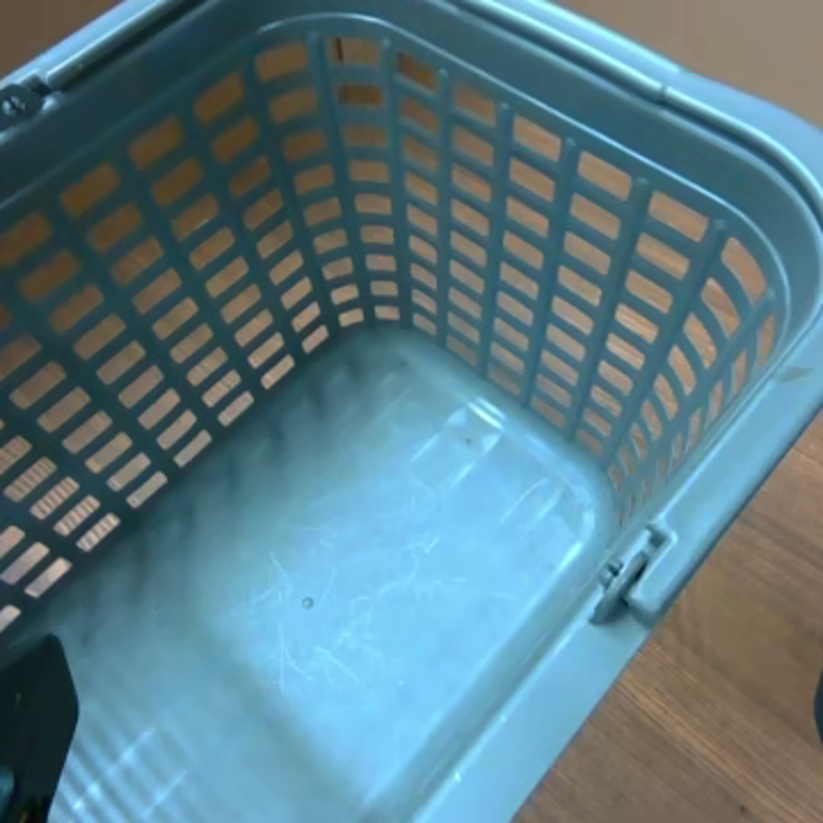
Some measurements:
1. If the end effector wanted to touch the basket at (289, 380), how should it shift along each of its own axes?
Left: 10.7 cm, down: 12.6 cm and forward: 38.2 cm.
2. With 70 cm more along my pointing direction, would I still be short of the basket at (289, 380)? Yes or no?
No.
